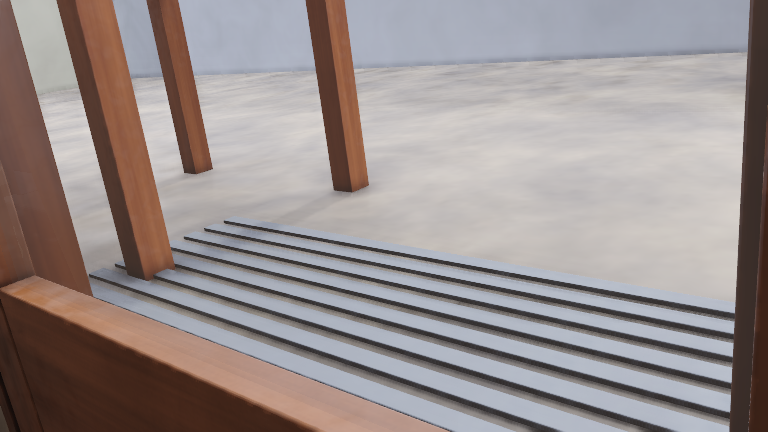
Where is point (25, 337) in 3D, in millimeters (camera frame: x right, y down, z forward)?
(-294, 100, 544)

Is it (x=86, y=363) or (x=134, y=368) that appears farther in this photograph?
(x=86, y=363)

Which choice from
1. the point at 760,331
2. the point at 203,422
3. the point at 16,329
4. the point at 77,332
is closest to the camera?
the point at 760,331

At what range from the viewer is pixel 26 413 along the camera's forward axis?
0.608 metres

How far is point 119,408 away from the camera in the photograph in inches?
18.23

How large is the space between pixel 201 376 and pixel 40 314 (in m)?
0.205

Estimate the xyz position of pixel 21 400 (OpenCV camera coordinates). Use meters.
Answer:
(-0.330, 0.168, 0.605)

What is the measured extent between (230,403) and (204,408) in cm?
3.1

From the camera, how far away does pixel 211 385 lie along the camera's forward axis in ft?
1.204

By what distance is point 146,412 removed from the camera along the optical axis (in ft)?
1.428

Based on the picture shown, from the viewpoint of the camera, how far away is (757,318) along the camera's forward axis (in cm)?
16.9

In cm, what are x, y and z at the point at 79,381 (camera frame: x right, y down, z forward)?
(-22.8, 12.4, 49.7)

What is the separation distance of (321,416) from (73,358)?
0.846 feet

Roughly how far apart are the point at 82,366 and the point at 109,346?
0.202 ft

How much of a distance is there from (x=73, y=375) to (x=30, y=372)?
94 mm

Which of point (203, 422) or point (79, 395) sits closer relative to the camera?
point (203, 422)

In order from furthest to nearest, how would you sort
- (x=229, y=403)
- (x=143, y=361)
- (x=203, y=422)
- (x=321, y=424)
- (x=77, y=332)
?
1. (x=77, y=332)
2. (x=143, y=361)
3. (x=203, y=422)
4. (x=229, y=403)
5. (x=321, y=424)

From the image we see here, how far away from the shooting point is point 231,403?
14.12 inches

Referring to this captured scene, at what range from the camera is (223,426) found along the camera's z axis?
373 millimetres

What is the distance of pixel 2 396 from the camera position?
63.4cm

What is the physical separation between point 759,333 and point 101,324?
16.27 inches

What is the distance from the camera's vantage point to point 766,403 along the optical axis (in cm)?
17.4

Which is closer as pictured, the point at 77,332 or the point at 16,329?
the point at 77,332
